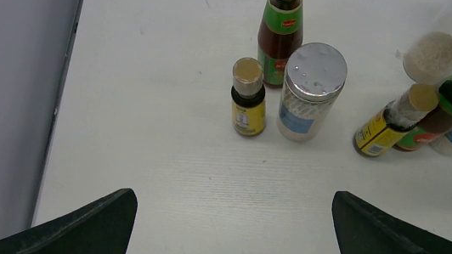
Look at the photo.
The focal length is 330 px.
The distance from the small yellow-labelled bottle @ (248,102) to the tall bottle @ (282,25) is 8.3 centimeters.
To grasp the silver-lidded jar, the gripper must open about 5.1 centimeters.
